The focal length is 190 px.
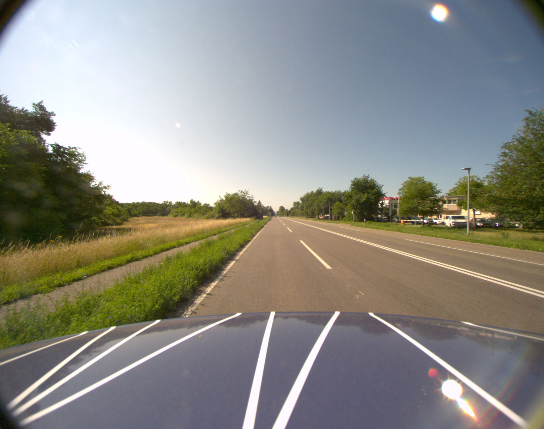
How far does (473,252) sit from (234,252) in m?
10.4

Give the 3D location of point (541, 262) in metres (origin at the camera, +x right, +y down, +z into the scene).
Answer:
(9.21, 1.57, 6.56)

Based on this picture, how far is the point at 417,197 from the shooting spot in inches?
1022

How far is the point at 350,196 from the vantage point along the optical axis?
1741 inches

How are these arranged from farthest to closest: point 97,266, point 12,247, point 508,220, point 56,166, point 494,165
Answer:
point 56,166
point 494,165
point 508,220
point 12,247
point 97,266

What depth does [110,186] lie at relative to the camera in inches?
1296

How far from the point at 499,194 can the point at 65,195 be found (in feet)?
128

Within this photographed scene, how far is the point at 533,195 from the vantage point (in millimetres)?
12859

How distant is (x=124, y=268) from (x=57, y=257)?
170cm

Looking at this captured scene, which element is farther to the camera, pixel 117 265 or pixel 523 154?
pixel 523 154

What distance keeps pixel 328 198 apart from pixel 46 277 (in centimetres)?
6528

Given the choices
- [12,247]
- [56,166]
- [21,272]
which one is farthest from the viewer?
[56,166]

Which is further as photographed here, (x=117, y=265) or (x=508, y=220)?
(x=508, y=220)

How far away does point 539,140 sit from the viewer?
1433 cm

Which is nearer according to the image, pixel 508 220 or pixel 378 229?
pixel 508 220

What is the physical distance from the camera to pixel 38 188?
16466 millimetres

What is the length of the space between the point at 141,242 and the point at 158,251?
1779 millimetres

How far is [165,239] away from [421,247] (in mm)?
14150

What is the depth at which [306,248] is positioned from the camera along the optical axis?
920 cm

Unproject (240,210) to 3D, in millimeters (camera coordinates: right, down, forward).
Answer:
(-11175, -2008, 65347)

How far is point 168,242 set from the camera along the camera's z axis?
38.3ft

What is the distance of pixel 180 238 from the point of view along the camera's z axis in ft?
43.3

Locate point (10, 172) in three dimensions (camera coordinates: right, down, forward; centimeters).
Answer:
(-2207, -371, 1607)
